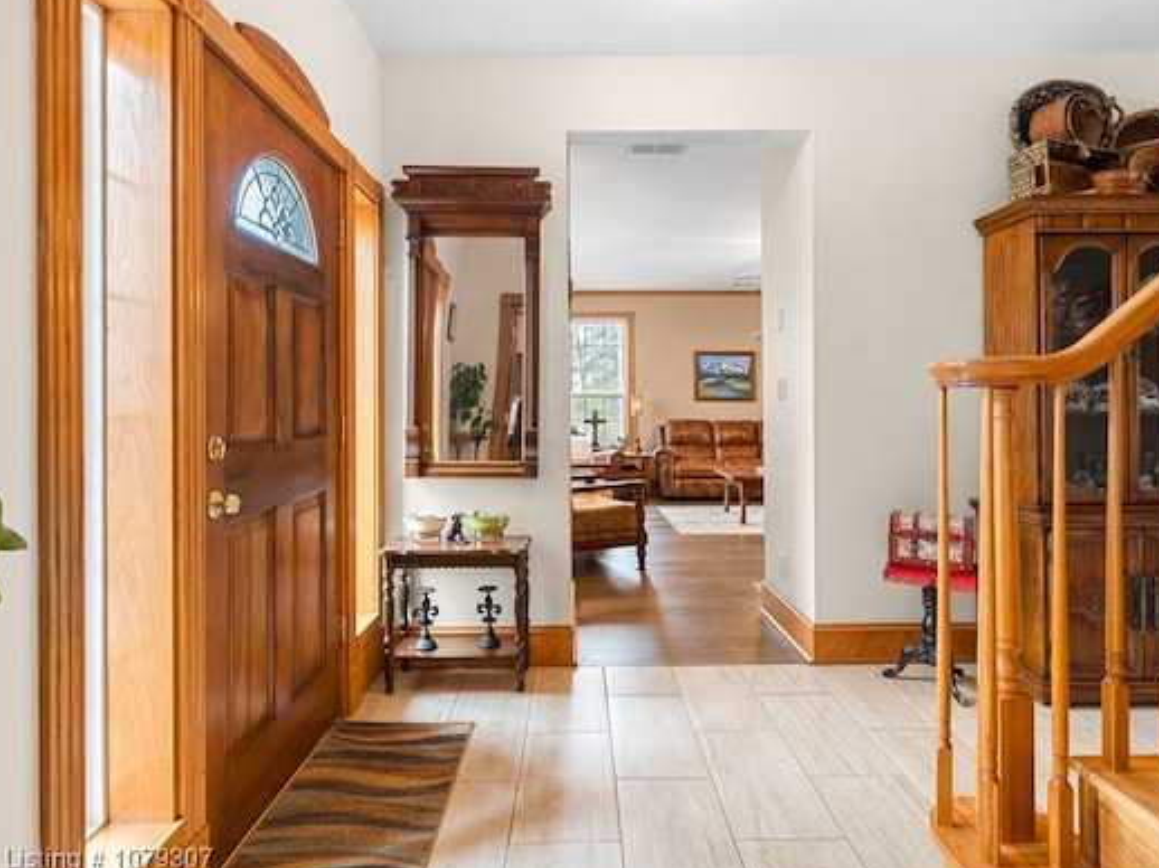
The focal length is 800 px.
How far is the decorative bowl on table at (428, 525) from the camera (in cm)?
326.2
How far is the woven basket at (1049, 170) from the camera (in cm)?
312.3
